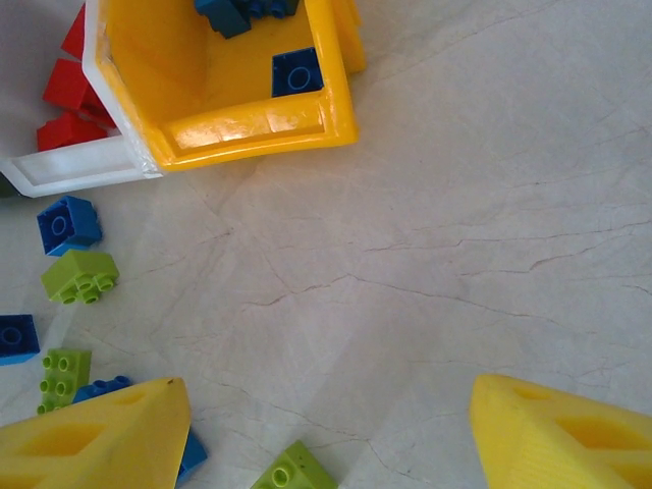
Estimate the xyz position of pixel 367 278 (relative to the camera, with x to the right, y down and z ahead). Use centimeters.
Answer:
(2.5, 1.8, 21.7)

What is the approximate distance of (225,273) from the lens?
0.249 meters

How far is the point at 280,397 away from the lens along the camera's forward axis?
0.741 feet

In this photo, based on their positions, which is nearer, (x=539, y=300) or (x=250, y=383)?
(x=539, y=300)

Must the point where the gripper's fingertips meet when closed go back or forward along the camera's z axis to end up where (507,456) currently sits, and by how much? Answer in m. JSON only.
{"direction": "back", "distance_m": 0.017}

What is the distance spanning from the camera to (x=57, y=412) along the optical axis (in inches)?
2.86

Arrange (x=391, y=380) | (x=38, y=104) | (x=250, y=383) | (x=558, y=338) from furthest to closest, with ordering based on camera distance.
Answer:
(x=38, y=104), (x=250, y=383), (x=391, y=380), (x=558, y=338)

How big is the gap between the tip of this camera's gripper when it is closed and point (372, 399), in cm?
12.6

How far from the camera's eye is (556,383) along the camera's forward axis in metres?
0.180

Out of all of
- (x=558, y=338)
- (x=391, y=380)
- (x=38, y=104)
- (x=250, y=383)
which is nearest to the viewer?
(x=558, y=338)

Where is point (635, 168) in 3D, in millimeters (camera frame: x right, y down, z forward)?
(143, -35, 180)

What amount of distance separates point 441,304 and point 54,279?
240 mm

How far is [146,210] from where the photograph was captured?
0.910ft

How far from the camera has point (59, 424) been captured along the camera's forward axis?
70 mm

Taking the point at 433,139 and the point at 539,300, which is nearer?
the point at 539,300

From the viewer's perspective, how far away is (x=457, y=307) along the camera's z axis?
0.199 metres

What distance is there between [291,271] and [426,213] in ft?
0.270

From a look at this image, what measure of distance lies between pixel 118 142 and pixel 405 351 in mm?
201

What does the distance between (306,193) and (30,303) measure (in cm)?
24.0

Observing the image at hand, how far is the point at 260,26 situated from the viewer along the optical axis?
0.259m

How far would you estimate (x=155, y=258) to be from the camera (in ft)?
0.884

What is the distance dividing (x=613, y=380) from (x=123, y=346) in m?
0.279

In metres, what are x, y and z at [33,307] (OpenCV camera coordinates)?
(-0.222, 0.047, 0.305)

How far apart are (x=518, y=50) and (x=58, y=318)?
346 mm

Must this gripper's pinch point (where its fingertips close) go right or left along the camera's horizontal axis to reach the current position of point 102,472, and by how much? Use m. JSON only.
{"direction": "left", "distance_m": 0.035}

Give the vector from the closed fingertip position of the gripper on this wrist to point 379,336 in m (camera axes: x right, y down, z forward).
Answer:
(0.029, 0.013, 0.118)

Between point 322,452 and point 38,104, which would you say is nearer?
point 322,452
